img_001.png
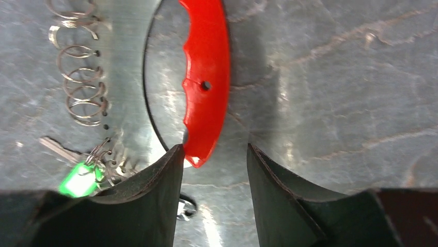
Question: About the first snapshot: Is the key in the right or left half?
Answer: Left

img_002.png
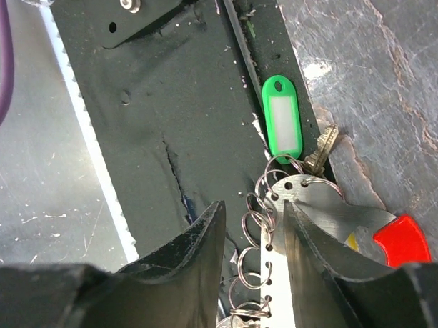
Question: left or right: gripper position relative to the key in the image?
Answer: Left

